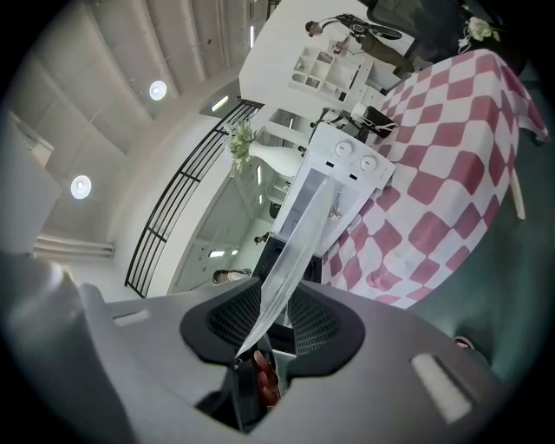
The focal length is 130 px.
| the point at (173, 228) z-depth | 2.22 m |
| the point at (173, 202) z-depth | 2.45 m |
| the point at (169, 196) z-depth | 2.43 m |
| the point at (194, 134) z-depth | 2.81 m |
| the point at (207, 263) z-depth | 3.62 m |
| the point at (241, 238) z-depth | 4.89 m |
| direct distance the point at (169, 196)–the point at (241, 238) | 2.95 m |
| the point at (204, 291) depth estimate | 0.07 m |
